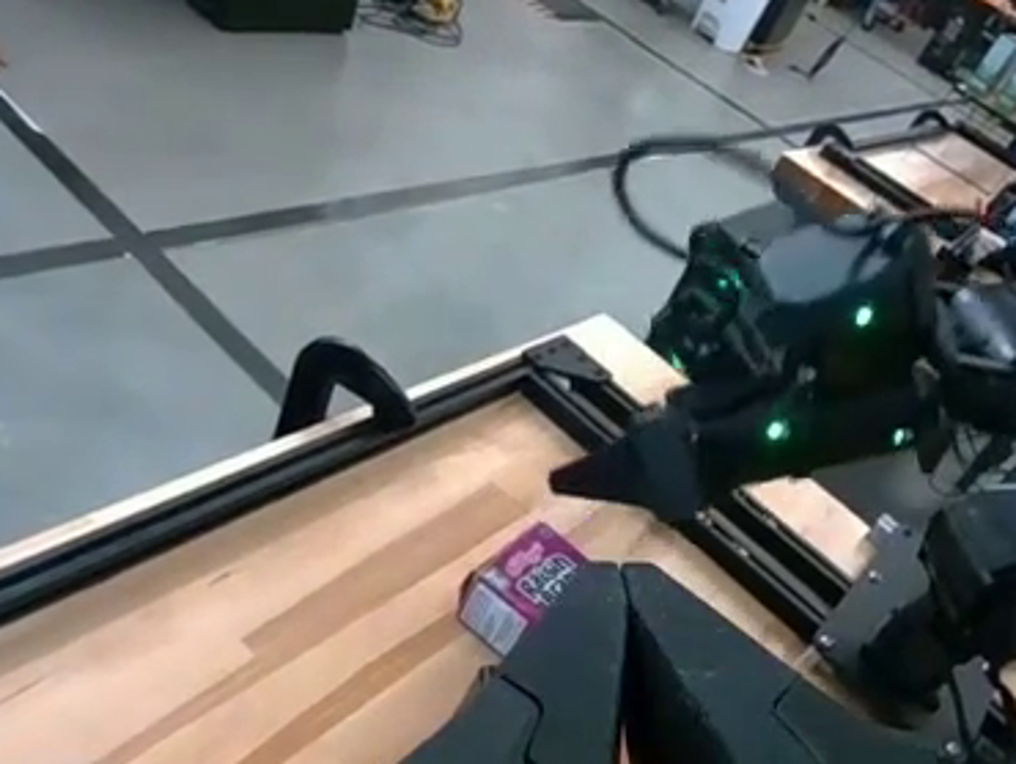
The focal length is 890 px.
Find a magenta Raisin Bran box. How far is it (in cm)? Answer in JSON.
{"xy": [514, 586], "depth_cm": 54.0}
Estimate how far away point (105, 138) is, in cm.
236.6
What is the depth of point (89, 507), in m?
1.524
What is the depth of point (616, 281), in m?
2.843
